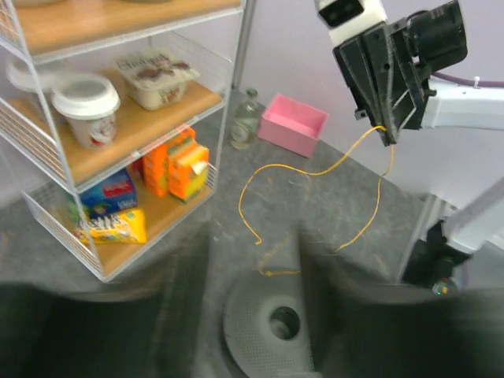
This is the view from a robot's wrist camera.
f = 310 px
Q: Where's the perforated spool at (264, 356) relative to the claw, left or right? Return JSON.
A: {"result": "right"}
Q: Tell me whether the jaws would still fall short of the perforated spool at (264, 356) once pushed 1 centimeter along their axis. Return JSON.
A: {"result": true}
